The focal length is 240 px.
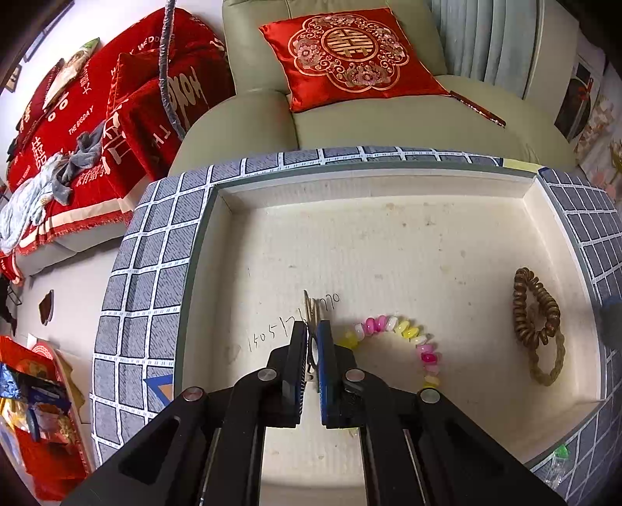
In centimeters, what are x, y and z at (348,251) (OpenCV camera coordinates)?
(2.4, -1.0, 16.0)

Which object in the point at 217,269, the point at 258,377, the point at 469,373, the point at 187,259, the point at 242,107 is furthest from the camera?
the point at 242,107

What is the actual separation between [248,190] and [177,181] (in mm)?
125

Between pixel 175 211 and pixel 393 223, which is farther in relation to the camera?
pixel 175 211

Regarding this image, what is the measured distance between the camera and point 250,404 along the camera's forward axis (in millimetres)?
64

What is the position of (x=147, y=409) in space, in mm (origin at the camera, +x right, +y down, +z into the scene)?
(-126, 109, 125)

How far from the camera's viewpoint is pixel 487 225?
0.156m

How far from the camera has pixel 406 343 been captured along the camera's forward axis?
0.412ft

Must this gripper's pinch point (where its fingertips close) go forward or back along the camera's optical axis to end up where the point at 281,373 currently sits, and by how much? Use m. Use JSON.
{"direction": "back", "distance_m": 0.047}

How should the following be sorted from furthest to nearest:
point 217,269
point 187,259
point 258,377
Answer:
point 187,259
point 217,269
point 258,377

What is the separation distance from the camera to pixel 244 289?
0.514 ft

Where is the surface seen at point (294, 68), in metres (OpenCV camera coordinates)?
(-0.048, -0.485, 0.441)

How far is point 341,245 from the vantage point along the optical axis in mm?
163

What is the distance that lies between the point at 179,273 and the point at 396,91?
58.9cm

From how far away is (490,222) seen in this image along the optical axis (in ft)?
0.516

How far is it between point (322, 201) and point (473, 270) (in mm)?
125

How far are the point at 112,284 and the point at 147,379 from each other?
0.354 feet

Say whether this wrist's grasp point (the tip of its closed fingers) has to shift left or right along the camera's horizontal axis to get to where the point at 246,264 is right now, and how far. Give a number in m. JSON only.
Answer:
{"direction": "left", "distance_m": 0.047}

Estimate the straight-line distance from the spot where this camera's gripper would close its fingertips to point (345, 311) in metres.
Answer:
0.023

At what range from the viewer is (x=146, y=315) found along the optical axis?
0.534 feet

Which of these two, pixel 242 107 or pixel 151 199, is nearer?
pixel 151 199

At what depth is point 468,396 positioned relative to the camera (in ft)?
0.345

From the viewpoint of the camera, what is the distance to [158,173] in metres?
0.511

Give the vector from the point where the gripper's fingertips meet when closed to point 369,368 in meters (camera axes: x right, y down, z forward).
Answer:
(0.031, 0.022, -0.008)

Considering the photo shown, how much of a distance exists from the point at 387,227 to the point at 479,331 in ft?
0.319

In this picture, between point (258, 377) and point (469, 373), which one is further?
point (469, 373)

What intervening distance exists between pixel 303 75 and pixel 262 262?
524 millimetres
